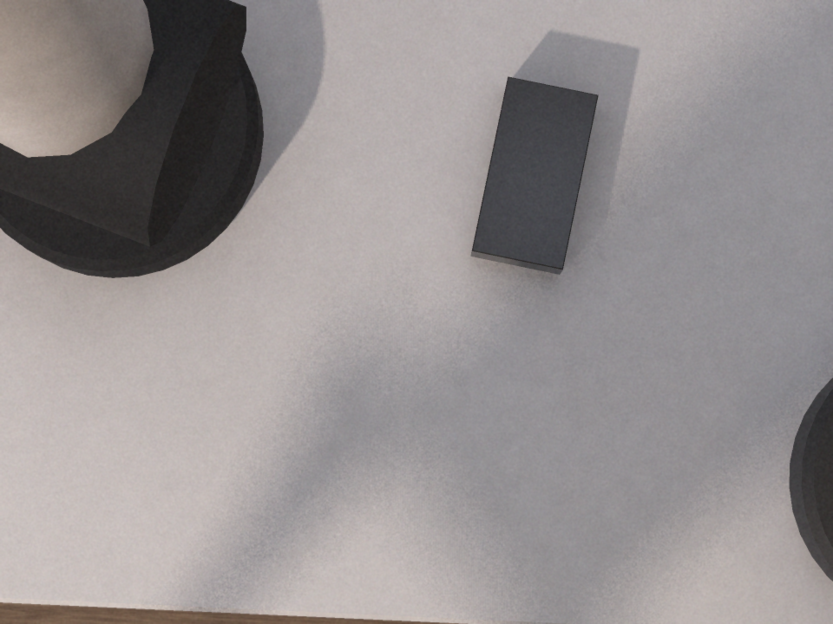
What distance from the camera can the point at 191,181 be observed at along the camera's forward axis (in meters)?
0.748

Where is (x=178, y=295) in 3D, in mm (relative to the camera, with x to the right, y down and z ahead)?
(-96, -6, 835)

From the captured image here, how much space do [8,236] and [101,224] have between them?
0.137m

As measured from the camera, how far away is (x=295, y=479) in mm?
829

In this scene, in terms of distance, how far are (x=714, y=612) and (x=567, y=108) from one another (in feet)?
0.681

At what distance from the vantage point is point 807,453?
0.798 meters

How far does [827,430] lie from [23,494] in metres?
0.316

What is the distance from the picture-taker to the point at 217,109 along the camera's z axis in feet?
2.443

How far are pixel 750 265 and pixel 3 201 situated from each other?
296 mm

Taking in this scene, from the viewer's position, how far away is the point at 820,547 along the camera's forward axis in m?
0.795

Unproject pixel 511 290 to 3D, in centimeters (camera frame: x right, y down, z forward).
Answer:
(3.8, -0.9, 83.5)

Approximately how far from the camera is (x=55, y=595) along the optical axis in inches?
32.51

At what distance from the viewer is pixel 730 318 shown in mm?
834

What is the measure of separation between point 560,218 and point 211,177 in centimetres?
13.7

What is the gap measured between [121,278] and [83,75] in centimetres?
23.8

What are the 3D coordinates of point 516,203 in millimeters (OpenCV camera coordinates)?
(39, -43, 818)

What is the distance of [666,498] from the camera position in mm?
828

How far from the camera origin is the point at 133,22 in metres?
0.631
